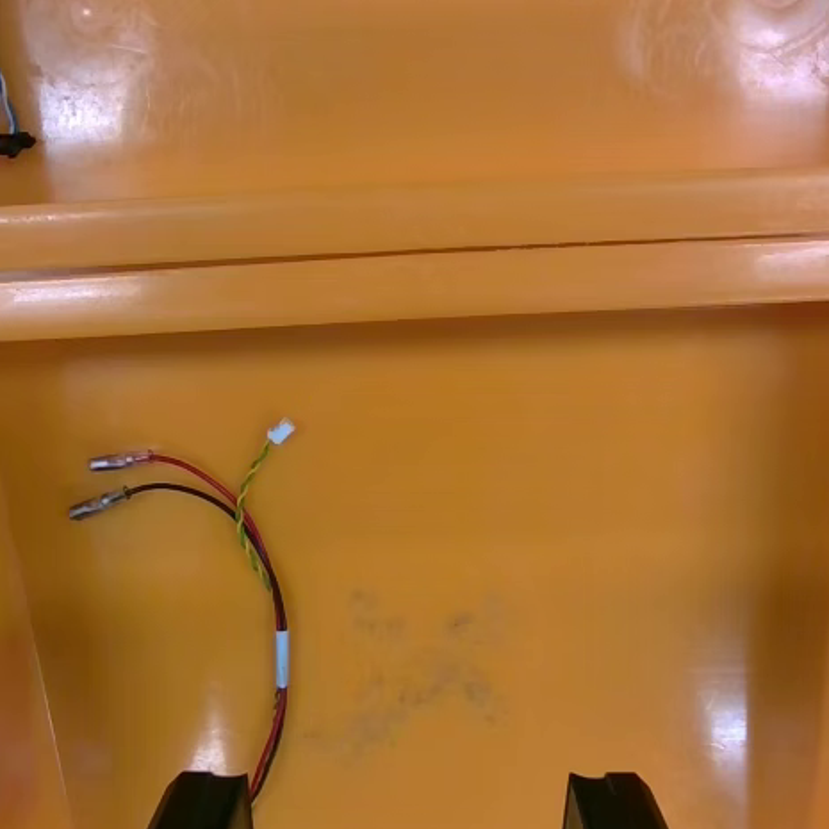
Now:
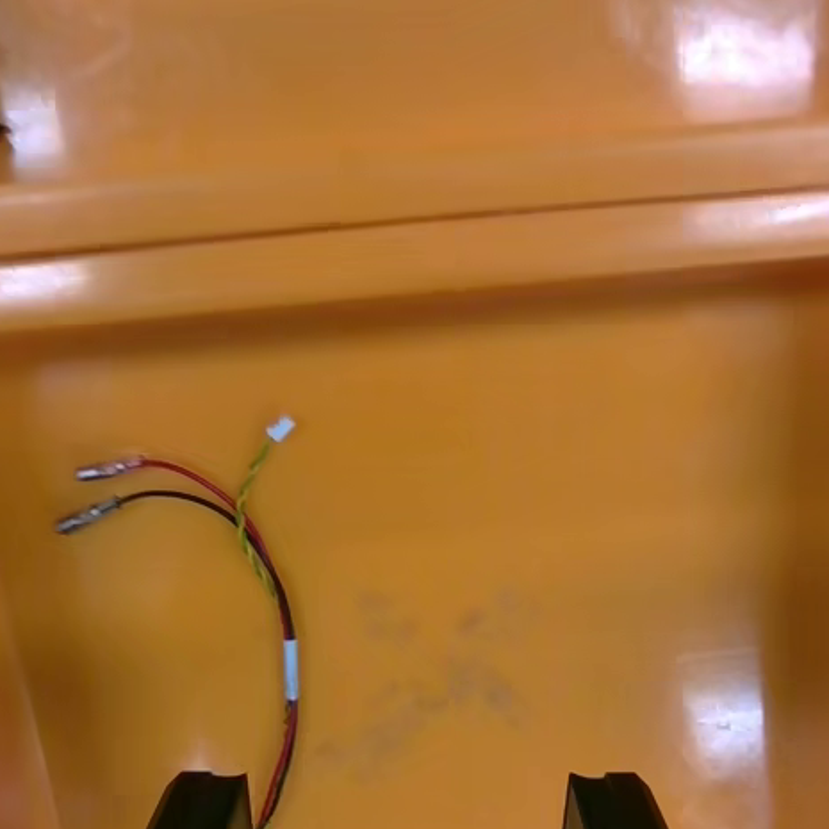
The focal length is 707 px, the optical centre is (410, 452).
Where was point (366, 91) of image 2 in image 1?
[374, 113]
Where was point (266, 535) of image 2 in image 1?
[263, 531]
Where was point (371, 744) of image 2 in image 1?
[356, 734]
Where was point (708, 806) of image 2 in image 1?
[682, 817]
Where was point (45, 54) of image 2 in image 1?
[74, 70]
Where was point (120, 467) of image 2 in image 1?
[129, 460]
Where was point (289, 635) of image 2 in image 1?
[281, 626]
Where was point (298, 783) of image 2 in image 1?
[286, 765]
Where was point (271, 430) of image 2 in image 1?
[272, 433]
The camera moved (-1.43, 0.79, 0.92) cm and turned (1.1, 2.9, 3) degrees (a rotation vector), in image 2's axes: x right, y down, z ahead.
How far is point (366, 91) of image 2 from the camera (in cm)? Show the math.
Match in image 1: (374, 113)
Lens distortion: small
Without the rotation = (374, 113) rotated by (-1.1, -2.9, -3) degrees = (321, 131)
Parallax in x = 321 - 366 = -45 px
Pixels from centre = 321 - 410 = -89 px
Depth = (focal length × move right - pixels from centre × move ahead) / parallax = (707 × (-1.43) - (-89) × 0.92) / (-45) = (-1011.01 - (-81.88)) / (-45) = -929.13 / (-45) = 20.6 cm
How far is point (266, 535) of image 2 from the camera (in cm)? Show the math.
Match in image 1: (263, 531)
Lens distortion: small
Without the rotation = (263, 531) rotated by (-1.1, -2.9, -3) degrees = (230, 554)
Parallax in x = 230 - 266 = -36 px
Pixels from centre = 230 - 410 = -180 px
Depth = (focal length × move right - pixels from centre × move ahead) / parallax = (707 × (-1.43) - (-180) × 0.92) / (-36) = (-1011.01 - (-165.6)) / (-36) = -845.41 / (-36) = 23.5 cm
